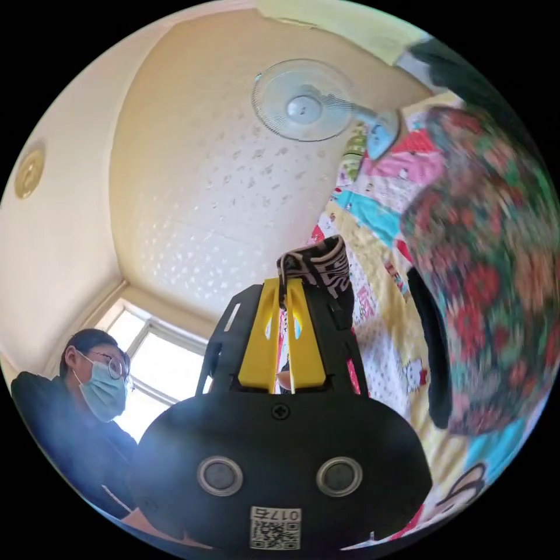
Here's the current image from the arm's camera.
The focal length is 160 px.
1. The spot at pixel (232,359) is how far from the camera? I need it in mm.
I'd estimate 66 mm.
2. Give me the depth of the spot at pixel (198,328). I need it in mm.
The spot at pixel (198,328) sits about 1999 mm away.
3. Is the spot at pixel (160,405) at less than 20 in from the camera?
No
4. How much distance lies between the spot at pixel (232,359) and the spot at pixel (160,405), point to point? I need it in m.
I'd say 2.228 m.
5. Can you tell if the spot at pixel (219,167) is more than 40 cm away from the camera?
Yes
